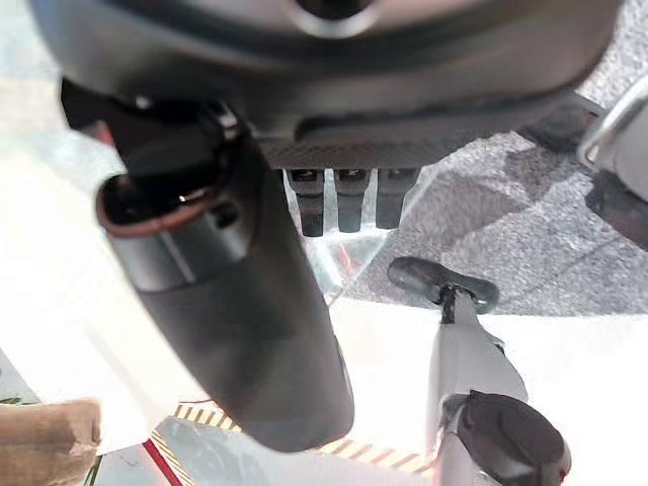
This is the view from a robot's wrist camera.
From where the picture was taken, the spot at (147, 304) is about 6 centimetres away.
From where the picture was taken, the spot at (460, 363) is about 35 centimetres away.
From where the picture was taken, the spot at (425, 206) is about 59 centimetres away.
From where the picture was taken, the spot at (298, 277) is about 7 centimetres away.
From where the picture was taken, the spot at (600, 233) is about 49 centimetres away.
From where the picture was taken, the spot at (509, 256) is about 56 centimetres away.
